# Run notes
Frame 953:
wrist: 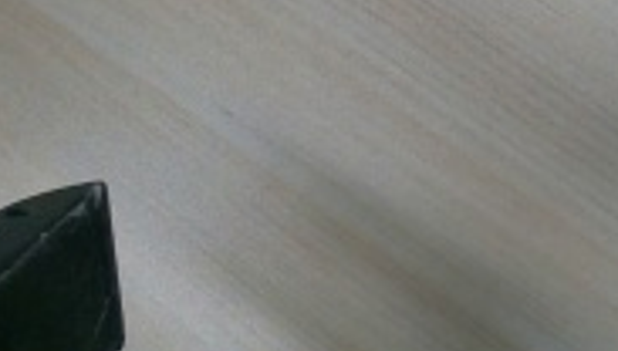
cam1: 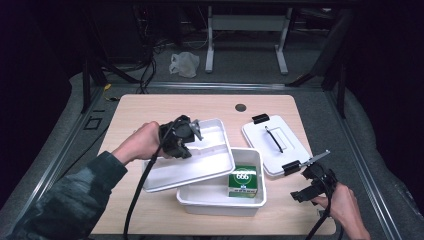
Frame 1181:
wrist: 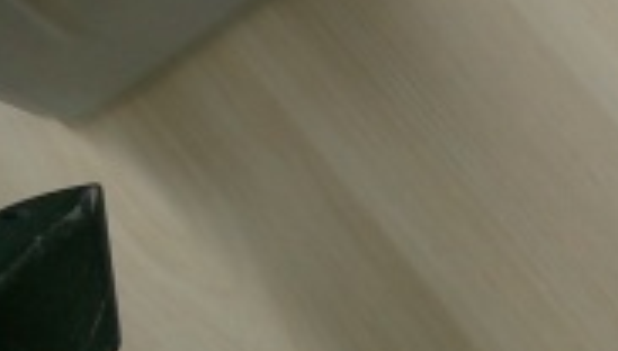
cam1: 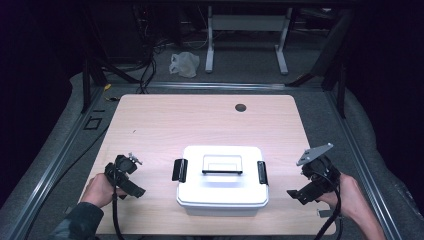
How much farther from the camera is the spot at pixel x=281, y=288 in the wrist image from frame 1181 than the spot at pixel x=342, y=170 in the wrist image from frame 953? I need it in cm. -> 7.5 cm
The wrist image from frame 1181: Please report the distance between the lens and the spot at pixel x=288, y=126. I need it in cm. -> 23.3 cm
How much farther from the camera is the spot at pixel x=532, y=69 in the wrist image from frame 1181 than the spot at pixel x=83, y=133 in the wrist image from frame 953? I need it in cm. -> 7.0 cm
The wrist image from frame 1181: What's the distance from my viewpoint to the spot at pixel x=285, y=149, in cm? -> 23.2 cm
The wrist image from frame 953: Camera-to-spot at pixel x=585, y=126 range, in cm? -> 14.5 cm
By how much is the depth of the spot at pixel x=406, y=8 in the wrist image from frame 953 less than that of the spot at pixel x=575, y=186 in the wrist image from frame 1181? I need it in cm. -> 7.4 cm
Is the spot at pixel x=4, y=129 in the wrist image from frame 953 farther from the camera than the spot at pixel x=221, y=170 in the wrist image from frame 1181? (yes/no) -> No
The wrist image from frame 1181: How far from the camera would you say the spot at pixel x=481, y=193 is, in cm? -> 22.6 cm
